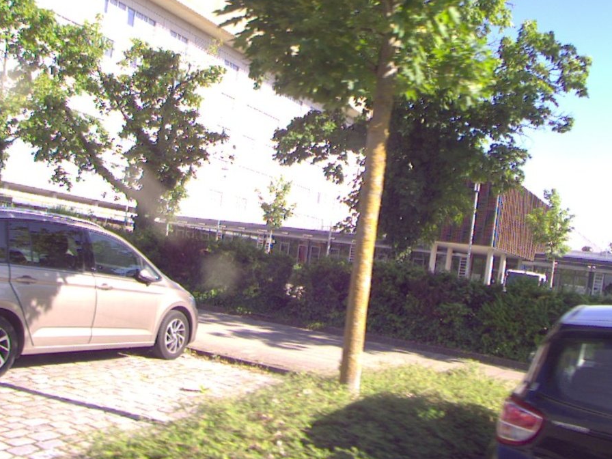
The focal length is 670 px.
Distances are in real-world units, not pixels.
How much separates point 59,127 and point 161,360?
9.15m

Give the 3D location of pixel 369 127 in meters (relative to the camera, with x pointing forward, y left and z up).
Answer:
(4.95, -0.46, 0.71)

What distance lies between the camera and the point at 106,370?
754 centimetres

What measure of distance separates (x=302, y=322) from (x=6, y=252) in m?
7.45

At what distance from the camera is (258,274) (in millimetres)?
15019

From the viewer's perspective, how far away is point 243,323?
12.8m

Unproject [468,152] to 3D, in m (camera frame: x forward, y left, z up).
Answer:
(13.74, -3.26, 1.47)

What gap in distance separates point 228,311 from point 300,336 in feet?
9.23

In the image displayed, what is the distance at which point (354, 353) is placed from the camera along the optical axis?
16.3 feet

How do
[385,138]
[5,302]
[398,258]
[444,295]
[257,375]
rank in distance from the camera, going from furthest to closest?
[398,258]
[444,295]
[257,375]
[5,302]
[385,138]

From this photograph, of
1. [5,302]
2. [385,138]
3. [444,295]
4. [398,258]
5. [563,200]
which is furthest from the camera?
[563,200]

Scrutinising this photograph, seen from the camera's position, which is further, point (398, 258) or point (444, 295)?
point (398, 258)

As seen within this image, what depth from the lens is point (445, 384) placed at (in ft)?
20.9

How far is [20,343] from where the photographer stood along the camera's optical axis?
264 inches

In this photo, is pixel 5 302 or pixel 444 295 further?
pixel 444 295

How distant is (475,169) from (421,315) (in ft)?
12.6

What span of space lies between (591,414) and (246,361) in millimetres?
6388

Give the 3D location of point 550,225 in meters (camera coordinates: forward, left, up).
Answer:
(29.91, -10.79, 0.16)

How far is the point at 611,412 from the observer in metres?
2.89

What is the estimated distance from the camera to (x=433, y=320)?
12157mm

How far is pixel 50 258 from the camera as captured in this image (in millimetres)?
7470

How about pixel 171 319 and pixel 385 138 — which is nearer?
pixel 385 138

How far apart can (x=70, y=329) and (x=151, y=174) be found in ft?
36.5
